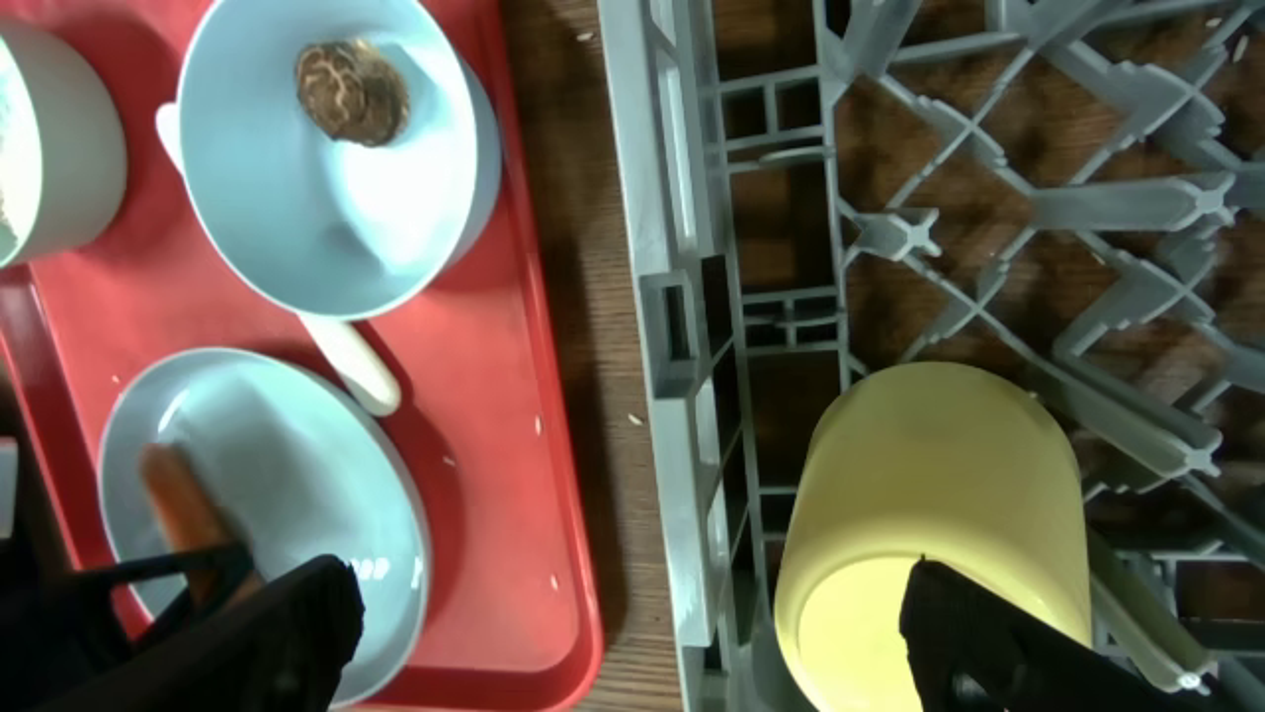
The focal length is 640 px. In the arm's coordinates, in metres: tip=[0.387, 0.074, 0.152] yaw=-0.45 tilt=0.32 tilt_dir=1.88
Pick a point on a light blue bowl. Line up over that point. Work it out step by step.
Light blue bowl: at (297, 463)
Going straight down, the gripper lands at: (683, 453)
Offset right in the image ≈ -0.199 m
Offset up in the image ≈ -0.059 m
Image right, in the arm's axes = (cos(yaw), sin(yaw)) = (cos(-0.45), sin(-0.45)) = (0.900, -0.435)
Image up, in the arm's axes = (-sin(yaw), cos(yaw)) = (0.435, 0.900)
Move = offset right × image right + offset up × image up = -0.199 × (0.900, -0.435) + (-0.059) × (0.435, 0.900) = (-0.205, 0.033) m
Goal = tip + move = (0.387, 0.074) + (-0.205, 0.033) = (0.182, 0.107) m
Distance to move = √((-0.205)² + 0.033²) = 0.208 m
Lined up already (within 0.02 m)? 0.208 ≥ 0.02, so no
